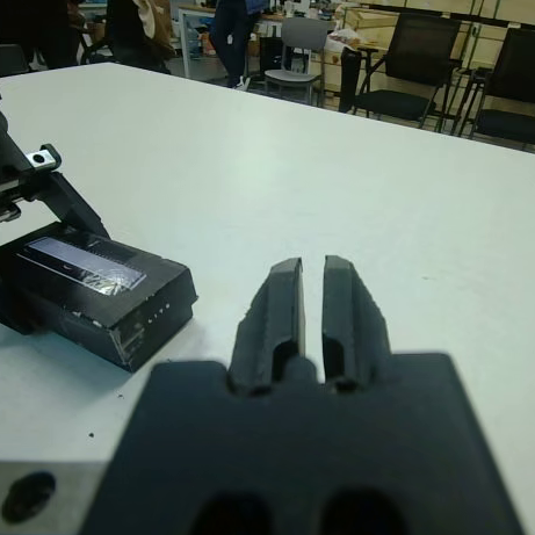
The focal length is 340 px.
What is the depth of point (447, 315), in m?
0.243
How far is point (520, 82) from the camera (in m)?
2.191
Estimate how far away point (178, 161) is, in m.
0.403
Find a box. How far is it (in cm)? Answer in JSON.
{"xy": [115, 297], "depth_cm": 17.2}
